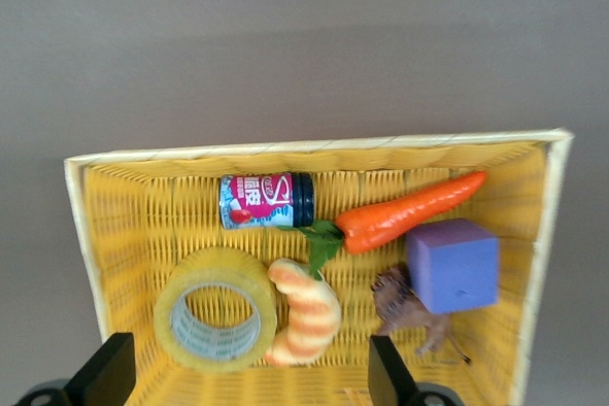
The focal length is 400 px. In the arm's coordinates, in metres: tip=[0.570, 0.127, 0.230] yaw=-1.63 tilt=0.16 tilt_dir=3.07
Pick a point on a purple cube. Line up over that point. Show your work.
Purple cube: pixel (450, 265)
Where the gripper would land: (266, 213)
Offset right in the image: about 0.155 m
Offset up in the image: about -0.045 m
Image right, in the arm's axes = (cos(yaw), sin(yaw)) = (cos(-1.63), sin(-1.63)) = (-0.059, -0.998)
Image up, in the arm's axes = (-sin(yaw), cos(yaw)) = (0.998, -0.059)
Move = offset right * image right + offset up * image up = 0.155 * (-0.059, -0.998) + (-0.045) * (0.998, -0.059) = (-0.054, -0.152) m
Goal = tip + move = (0.570, 0.127) + (-0.054, -0.152) = (0.516, -0.025) m
Length of the move = sqrt((-0.054)^2 + (-0.152)^2) = 0.161 m
Already lined up (within 0.02 m)? 0.161 >= 0.02, so no
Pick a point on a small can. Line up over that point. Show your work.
Small can: pixel (266, 202)
Where the gripper would land: (266, 213)
Offset right in the image: about -0.001 m
Offset up in the image: about 0.009 m
Image right, in the arm's axes = (cos(yaw), sin(yaw)) = (cos(-1.63), sin(-1.63)) = (-0.059, -0.998)
Image up, in the arm's axes = (-sin(yaw), cos(yaw)) = (0.998, -0.059)
Move = offset right * image right + offset up * image up = -0.001 * (-0.059, -0.998) + 0.009 * (0.998, -0.059) = (0.009, 0.000) m
Goal = tip + move = (0.570, 0.127) + (0.009, 0.000) = (0.579, 0.127) m
Length of the move = sqrt(0.009^2 + 0.000^2) = 0.009 m
Already lined up (within 0.02 m)? 0.009 < 0.02, so yes
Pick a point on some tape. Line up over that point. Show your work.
Tape: pixel (215, 308)
Where the gripper would land: (266, 213)
Offset right in the image: about -0.057 m
Offset up in the image: about -0.122 m
Image right, in the arm's axes = (cos(yaw), sin(yaw)) = (cos(-1.63), sin(-1.63)) = (-0.059, -0.998)
Image up, in the arm's axes = (-sin(yaw), cos(yaw)) = (0.998, -0.059)
Move = offset right * image right + offset up * image up = -0.057 * (-0.059, -0.998) + (-0.122) * (0.998, -0.059) = (-0.118, 0.064) m
Goal = tip + move = (0.570, 0.127) + (-0.118, 0.064) = (0.452, 0.191) m
Length of the move = sqrt((-0.118)^2 + 0.064^2) = 0.134 m
Already lined up (within 0.02 m)? 0.134 >= 0.02, so no
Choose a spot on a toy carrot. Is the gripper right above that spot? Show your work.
Toy carrot: pixel (403, 217)
Where the gripper would land: (266, 213)
Offset right in the image: about 0.120 m
Offset up in the image: about -0.011 m
Image right, in the arm's axes = (cos(yaw), sin(yaw)) = (cos(-1.63), sin(-1.63)) = (-0.059, -0.998)
Image up, in the arm's axes = (-sin(yaw), cos(yaw)) = (0.998, -0.059)
Move = offset right * image right + offset up * image up = 0.120 * (-0.059, -0.998) + (-0.011) * (0.998, -0.059) = (-0.018, -0.119) m
Goal = tip + move = (0.570, 0.127) + (-0.018, -0.119) = (0.552, 0.008) m
Length of the move = sqrt((-0.018)^2 + (-0.119)^2) = 0.120 m
Lined up (within 0.02 m)? 0.120 >= 0.02, so no
